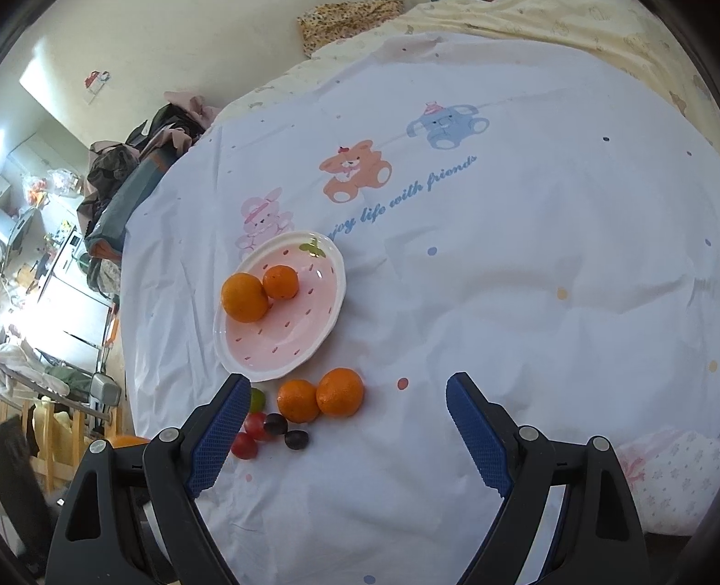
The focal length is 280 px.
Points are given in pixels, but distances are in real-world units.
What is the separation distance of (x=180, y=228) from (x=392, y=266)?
1.698 ft

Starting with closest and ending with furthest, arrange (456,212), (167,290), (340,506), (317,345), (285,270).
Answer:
(340,506)
(317,345)
(456,212)
(285,270)
(167,290)

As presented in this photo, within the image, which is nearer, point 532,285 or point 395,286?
point 532,285

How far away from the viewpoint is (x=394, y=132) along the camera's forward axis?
15.70 inches

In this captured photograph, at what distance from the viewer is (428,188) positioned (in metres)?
0.32

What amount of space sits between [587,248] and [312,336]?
29.7 cm

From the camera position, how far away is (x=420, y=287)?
0.879ft

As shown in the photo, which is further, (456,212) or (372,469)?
(456,212)

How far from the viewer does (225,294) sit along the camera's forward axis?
0.32 metres

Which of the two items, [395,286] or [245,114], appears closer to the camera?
[395,286]

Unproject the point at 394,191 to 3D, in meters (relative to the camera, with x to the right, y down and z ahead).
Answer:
(0.044, -0.128, 0.342)

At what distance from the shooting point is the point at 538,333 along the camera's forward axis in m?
0.20

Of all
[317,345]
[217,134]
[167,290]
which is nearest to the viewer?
[317,345]

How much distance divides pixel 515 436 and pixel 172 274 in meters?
0.58

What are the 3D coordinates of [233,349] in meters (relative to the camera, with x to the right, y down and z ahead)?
(-0.159, 0.071, 0.326)

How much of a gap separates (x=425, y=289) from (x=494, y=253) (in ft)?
0.25

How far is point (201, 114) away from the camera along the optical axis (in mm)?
1031

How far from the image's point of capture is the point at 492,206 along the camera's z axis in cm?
26.8

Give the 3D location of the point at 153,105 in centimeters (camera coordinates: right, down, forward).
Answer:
(-108.1, -101.5, 94.8)

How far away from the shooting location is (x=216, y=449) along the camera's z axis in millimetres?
72

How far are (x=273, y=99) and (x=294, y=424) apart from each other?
36.77 inches

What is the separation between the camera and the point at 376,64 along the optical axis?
1.926ft

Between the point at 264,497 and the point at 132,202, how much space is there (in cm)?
74.6
